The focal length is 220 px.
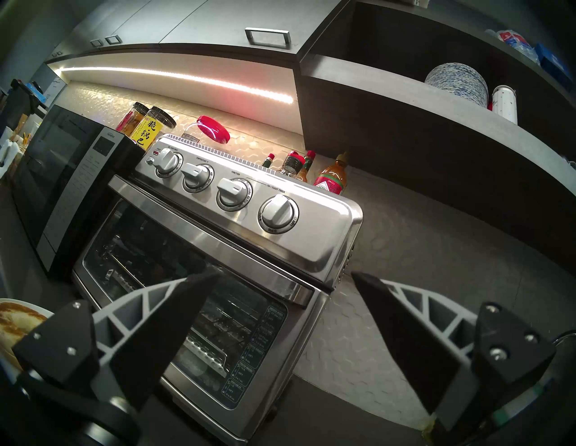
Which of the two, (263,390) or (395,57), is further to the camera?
(395,57)

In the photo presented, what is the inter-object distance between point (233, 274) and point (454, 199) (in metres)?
0.59

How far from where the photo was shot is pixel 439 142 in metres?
0.41

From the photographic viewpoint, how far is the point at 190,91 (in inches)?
31.79

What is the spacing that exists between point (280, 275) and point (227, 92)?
2.343ft

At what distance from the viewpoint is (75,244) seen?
330mm

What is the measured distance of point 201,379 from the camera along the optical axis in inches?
8.78

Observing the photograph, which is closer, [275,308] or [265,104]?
[275,308]

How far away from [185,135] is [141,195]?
1.467 ft

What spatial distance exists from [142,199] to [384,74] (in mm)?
494

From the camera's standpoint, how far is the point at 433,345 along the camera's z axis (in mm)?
55

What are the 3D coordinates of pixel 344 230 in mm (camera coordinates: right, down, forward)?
(68, 14, 248)

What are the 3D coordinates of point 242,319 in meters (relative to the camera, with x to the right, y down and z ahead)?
(-0.049, 0.116, 0.243)

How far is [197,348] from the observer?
0.794 feet

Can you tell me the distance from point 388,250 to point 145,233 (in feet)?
1.87

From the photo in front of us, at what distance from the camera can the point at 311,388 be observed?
490mm

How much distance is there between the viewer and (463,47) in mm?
450

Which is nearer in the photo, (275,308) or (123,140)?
(275,308)

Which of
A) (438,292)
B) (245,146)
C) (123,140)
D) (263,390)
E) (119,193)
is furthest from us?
(245,146)

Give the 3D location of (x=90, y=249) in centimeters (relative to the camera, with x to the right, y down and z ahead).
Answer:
(-32.8, 5.4, 32.1)

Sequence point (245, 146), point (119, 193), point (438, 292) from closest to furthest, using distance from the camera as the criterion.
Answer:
point (119, 193) < point (438, 292) < point (245, 146)

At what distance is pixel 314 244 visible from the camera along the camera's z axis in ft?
0.81

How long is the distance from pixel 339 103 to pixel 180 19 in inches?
23.20
